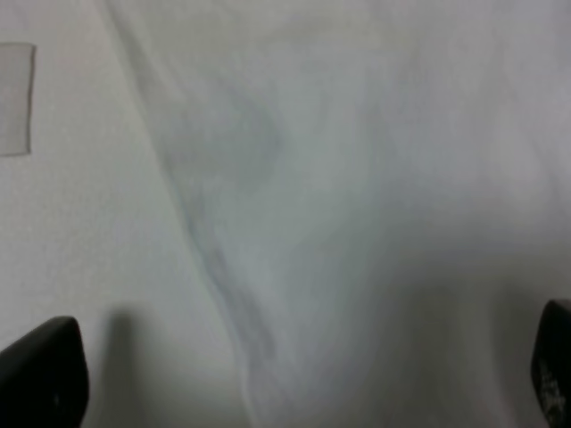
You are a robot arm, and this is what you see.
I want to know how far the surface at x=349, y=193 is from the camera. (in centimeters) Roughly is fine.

roughly 15 cm

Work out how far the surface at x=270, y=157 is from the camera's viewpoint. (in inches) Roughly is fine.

roughly 6 in

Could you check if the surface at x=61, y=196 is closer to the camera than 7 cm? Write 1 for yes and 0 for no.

0

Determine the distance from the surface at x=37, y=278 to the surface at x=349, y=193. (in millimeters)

roughly 81 mm

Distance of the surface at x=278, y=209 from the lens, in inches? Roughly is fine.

roughly 6 in

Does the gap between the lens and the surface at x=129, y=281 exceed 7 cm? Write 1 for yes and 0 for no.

1

